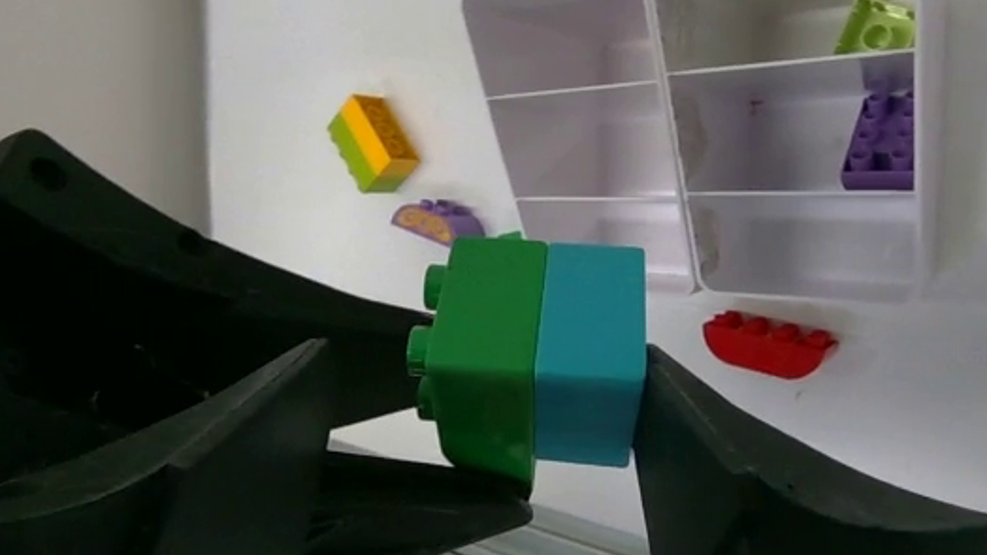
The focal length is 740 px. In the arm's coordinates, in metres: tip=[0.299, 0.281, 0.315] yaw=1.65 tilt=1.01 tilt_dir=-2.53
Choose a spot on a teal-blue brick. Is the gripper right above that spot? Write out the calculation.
Teal-blue brick: pixel (592, 360)
Where the gripper would land: (859, 277)
Offset right in the picture ≈ 0.028 m (measured in the arm's xy plane; from this camera angle, the point appears left of the landing spot)
Offset up in the picture ≈ 0.003 m
Picture right, in the arm's axes = (cos(yaw), sin(yaw)) = (cos(1.65), sin(1.65)) = (-0.079, 0.997)
Picture up, in the arm's axes = (-sin(yaw), cos(yaw)) = (-0.997, -0.079)
Move = offset right × picture right + offset up × picture up = 0.028 × (-0.079, 0.997) + 0.003 × (-0.997, -0.079) = (-0.005, 0.028) m
Goal = tip + move = (0.299, 0.281) + (-0.005, 0.028) = (0.294, 0.309) m
Distance to move = √((-0.005)² + 0.028²) = 0.028 m
Lined up (within 0.02 m)? 0.028 ≥ 0.02, so no
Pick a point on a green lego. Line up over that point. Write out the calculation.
Green lego: pixel (475, 356)
Where the gripper would land: (859, 277)
Offset right in the picture ≈ 0.011 m (measured in the arm's xy plane; from this camera angle, the point appears left of the landing spot)
Offset up in the picture ≈ 0.004 m
Picture right, in the arm's axes = (cos(yaw), sin(yaw)) = (cos(1.65), sin(1.65)) = (-0.079, 0.997)
Picture up, in the arm's axes = (-sin(yaw), cos(yaw)) = (-0.997, -0.079)
Move = offset right × picture right + offset up × picture up = 0.011 × (-0.079, 0.997) + 0.004 × (-0.997, -0.079) = (-0.005, 0.011) m
Goal = tip + move = (0.299, 0.281) + (-0.005, 0.011) = (0.294, 0.292) m
Distance to move = √((-0.005)² + 0.011²) = 0.012 m
Lined up to begin with (within 0.02 m)? 0.012 < 0.02, so yes
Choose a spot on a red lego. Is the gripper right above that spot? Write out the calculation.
Red lego: pixel (760, 345)
Where the gripper would land: (859, 277)
Offset right in the picture ≈ -0.040 m
Offset up in the picture ≈ -0.035 m
Picture right, in the arm's axes = (cos(yaw), sin(yaw)) = (cos(1.65), sin(1.65)) = (-0.079, 0.997)
Picture up, in the arm's axes = (-sin(yaw), cos(yaw)) = (-0.997, -0.079)
Move = offset right × picture right + offset up × picture up = -0.040 × (-0.079, 0.997) + (-0.035) × (-0.997, -0.079) = (0.038, -0.037) m
Goal = tip + move = (0.299, 0.281) + (0.038, -0.037) = (0.337, 0.244) m
Distance to move = √(0.038² + (-0.037)²) = 0.053 m
Lined up (within 0.02 m)? 0.053 ≥ 0.02, so no
